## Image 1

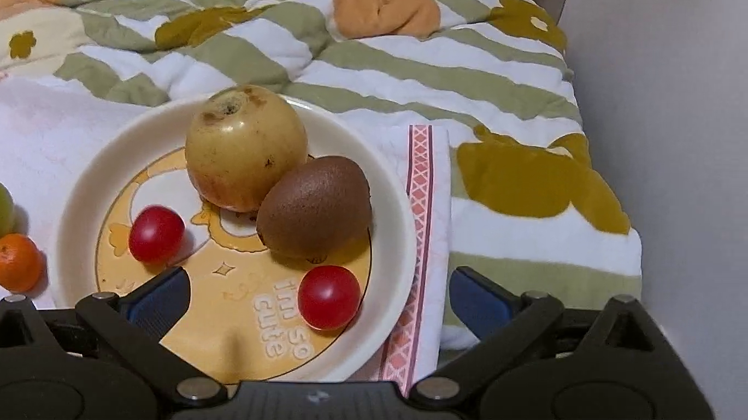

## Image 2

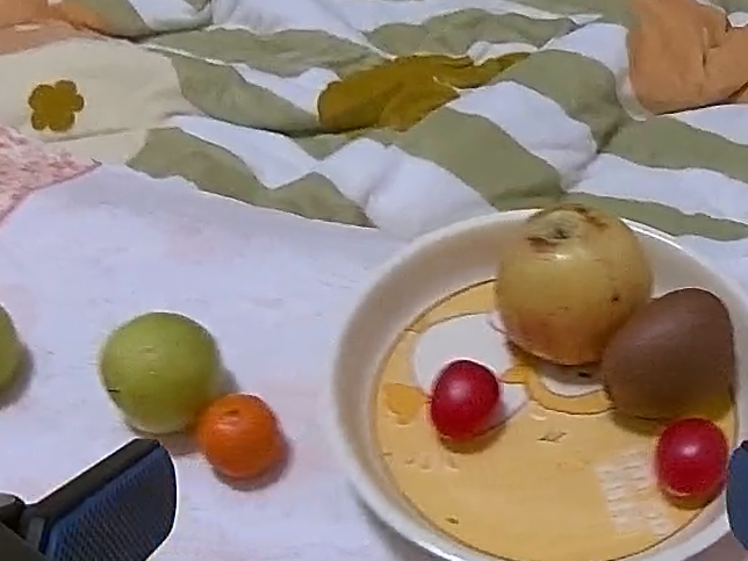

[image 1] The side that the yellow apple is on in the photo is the left.
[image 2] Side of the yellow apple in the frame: right.
